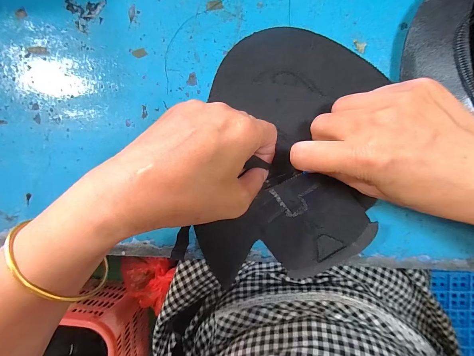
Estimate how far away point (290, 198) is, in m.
0.212
